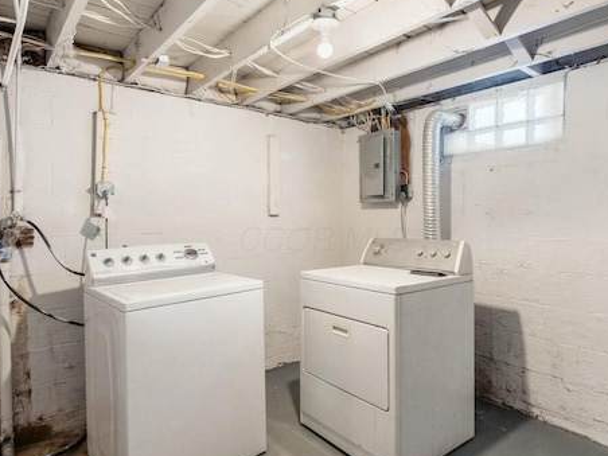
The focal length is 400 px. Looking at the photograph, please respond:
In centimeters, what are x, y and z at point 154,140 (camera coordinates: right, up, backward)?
(-96, 56, -262)

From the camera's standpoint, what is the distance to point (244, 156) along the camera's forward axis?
9.89 feet

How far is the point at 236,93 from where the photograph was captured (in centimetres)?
294

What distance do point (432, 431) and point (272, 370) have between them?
1.54 metres

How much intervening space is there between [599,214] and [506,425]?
4.36 feet

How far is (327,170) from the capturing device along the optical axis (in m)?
3.50

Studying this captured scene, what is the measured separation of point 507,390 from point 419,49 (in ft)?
7.13

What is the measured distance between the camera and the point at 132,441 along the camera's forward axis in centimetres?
166

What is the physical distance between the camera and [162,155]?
2.65 m

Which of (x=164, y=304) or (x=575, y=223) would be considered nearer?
(x=164, y=304)

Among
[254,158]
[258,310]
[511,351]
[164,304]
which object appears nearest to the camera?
[164,304]

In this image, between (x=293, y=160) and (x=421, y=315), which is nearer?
(x=421, y=315)

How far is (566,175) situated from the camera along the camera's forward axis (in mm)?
2199

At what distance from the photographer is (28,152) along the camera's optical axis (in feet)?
7.33

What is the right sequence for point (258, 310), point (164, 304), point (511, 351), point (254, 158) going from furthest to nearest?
point (254, 158), point (511, 351), point (258, 310), point (164, 304)

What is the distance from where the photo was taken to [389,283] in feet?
6.11

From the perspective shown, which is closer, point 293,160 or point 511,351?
point 511,351

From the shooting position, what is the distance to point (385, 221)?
3.23 meters

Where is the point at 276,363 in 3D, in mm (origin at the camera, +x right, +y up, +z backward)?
(-218, -1110, -3220)

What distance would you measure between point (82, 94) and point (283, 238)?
1.64 m

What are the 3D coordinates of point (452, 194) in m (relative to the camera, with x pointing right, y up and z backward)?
(1.06, 0.24, -2.77)

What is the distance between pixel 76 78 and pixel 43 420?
1.94 m

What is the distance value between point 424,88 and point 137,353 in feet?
7.52
